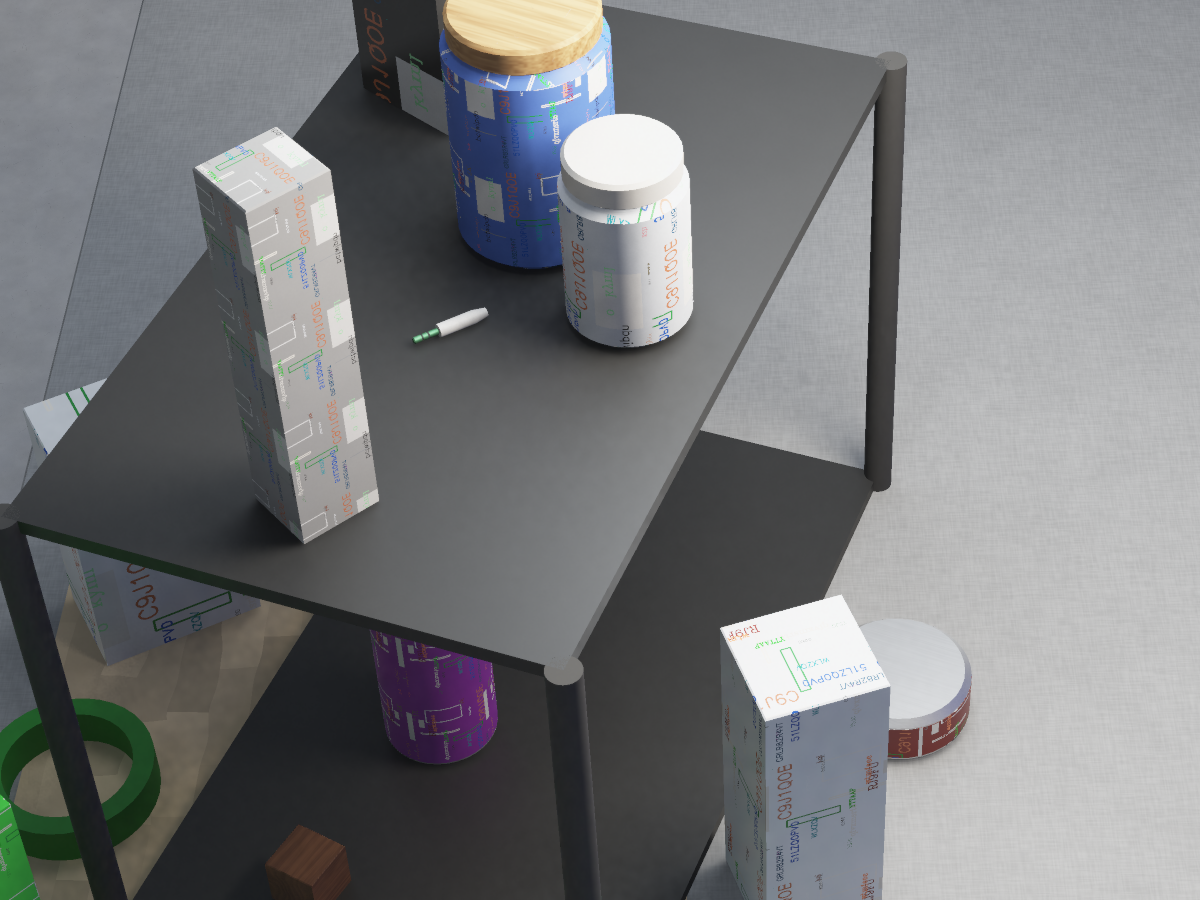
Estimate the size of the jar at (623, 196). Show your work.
Physical size ≈ 11.4 cm
Edges: (621, 114), (628, 347)
Size in pixels = √((628 - 621)² + (347 - 114)²) = 233 px
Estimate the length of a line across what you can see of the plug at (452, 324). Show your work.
Physical size ≈ 4.1 cm
Edges: (413, 340), (487, 311)
Size in pixels = √((487 - 413)² + (340 - 311)²) = 79 px
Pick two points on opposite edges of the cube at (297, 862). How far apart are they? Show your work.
Physical size ≈ 4.4 cm
Edges: (266, 862), (347, 862)
Size in pixels = 347 - 266 = 81 px
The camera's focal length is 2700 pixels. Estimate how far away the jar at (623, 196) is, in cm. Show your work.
Distance from the camera = focal length · physical size / size in pixels = 2700 · 11.4 / 233 = 132.1 cm
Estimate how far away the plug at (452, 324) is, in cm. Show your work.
Distance from the camera = focal length · physical size / size in pixels = 2700 · 4.1 / 79 = 140.1 cm
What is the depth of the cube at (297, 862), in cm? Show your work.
Distance from the camera = focal length · physical size / size in pixels = 2700 · 4.4 / 81 = 146.7 cm
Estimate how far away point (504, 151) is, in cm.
132.4
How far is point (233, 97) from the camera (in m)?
2.05
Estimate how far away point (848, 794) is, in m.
1.40
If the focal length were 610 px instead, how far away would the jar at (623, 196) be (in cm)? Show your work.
Distance from the camera = focal length · physical size / size in pixels = 610 · 11.4 / 233 = 29.8 cm
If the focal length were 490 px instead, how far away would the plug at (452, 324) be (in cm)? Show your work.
Distance from the camera = focal length · physical size / size in pixels = 490 · 4.1 / 79 = 25.4 cm
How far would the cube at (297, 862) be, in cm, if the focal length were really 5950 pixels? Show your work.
Distance from the camera = focal length · physical size / size in pixels = 5950 · 4.4 / 81 = 323.2 cm
